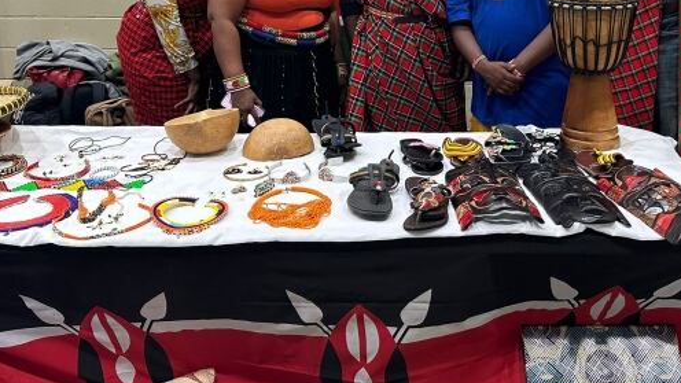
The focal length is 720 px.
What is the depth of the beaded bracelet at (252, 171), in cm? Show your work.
Opposite edges: (222, 172), (281, 166)
Real size ~ 14.6 cm
Size in pixels = sqrt((281 - 222)**2 + (172 - 166)**2) = 59 px
Depth = focal length * real size / size in pixels = 720 * 14.6 / 59 = 178.2 cm
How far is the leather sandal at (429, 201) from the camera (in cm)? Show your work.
Opposite edges: (426, 178), (426, 231)
Real size ~ 11.3 cm
Size in pixels = 231 - 178 = 53 px
Depth = focal length * real size / size in pixels = 720 * 11.3 / 53 = 153.5 cm
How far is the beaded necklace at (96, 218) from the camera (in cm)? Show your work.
Opposite edges: (52, 226), (152, 215)
Real size ~ 21.3 cm
Size in pixels = sqrt((152 - 52)**2 + (226 - 215)**2) = 101 px
Depth = focal length * real size / size in pixels = 720 * 21.3 / 101 = 151.8 cm
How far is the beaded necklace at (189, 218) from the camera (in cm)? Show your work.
Opposite edges: (151, 212), (227, 212)
Real size ~ 16.2 cm
Size in pixels = 227 - 151 = 76 px
Depth = focal length * real size / size in pixels = 720 * 16.2 / 76 = 153.5 cm
